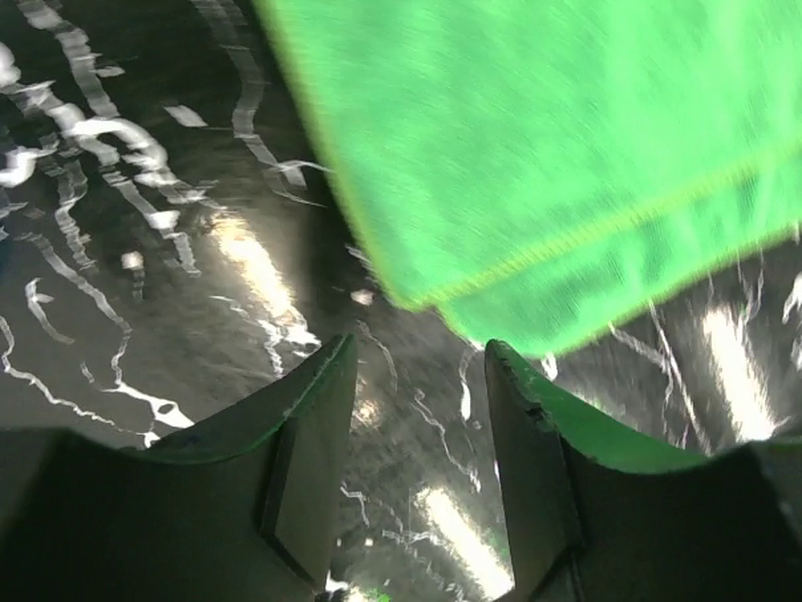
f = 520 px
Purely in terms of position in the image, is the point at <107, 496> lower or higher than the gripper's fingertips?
lower

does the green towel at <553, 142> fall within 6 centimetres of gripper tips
nope

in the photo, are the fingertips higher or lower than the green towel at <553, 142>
lower

